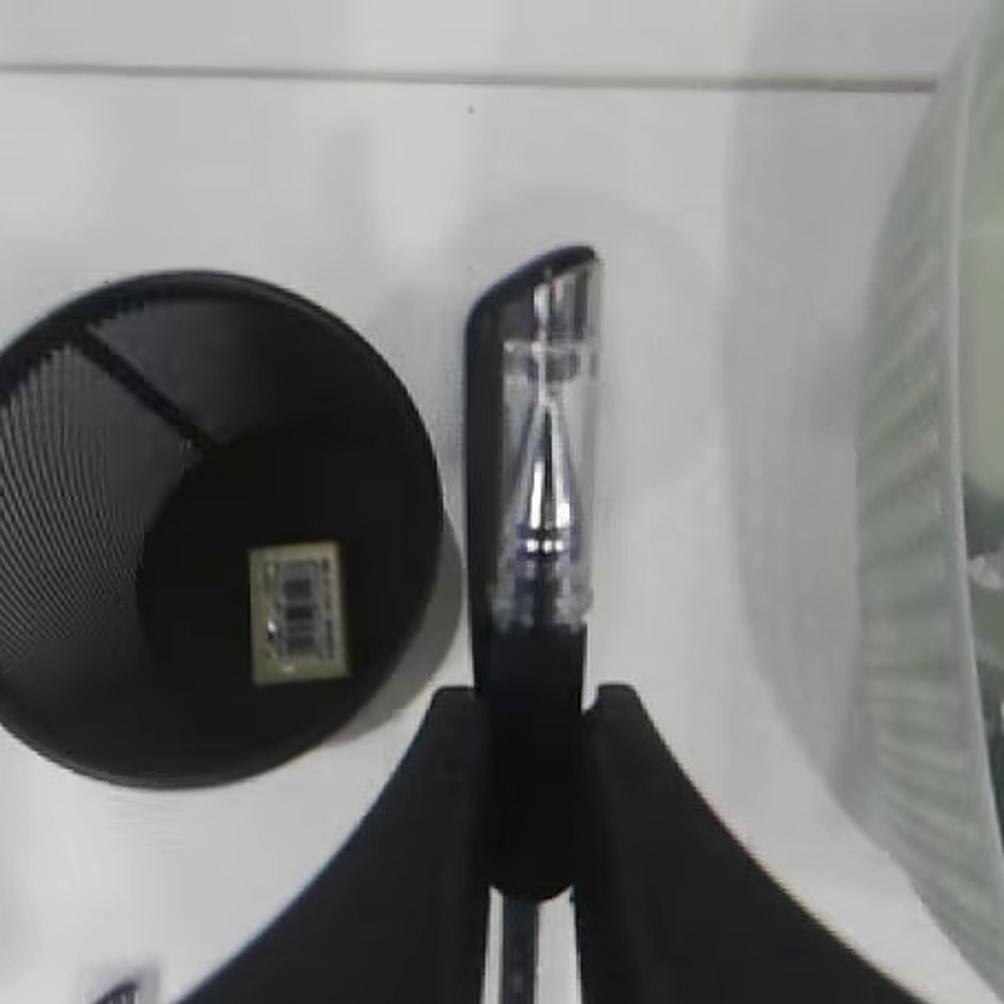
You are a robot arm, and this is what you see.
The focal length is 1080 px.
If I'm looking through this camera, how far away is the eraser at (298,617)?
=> 10.3in
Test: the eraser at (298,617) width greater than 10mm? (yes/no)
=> yes
